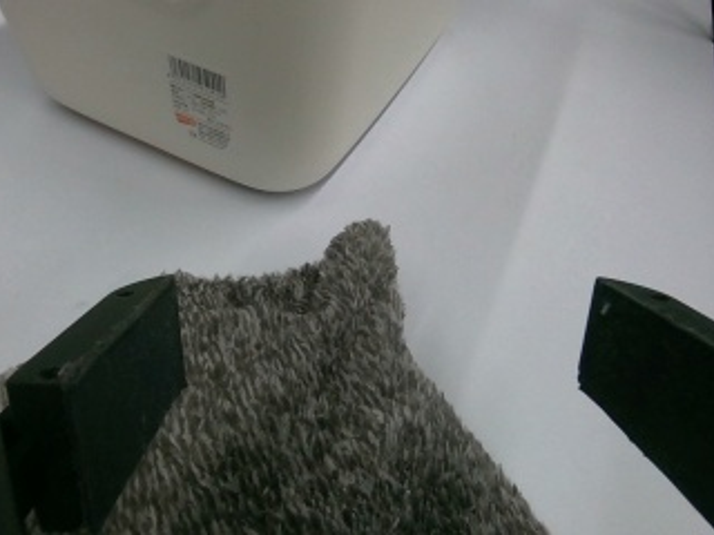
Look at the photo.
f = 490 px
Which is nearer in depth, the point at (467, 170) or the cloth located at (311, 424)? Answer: The cloth located at (311, 424).
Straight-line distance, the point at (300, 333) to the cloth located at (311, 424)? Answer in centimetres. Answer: 2.7 cm.
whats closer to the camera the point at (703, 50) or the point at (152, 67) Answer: The point at (152, 67).
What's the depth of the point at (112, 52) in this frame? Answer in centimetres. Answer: 19.2 cm.
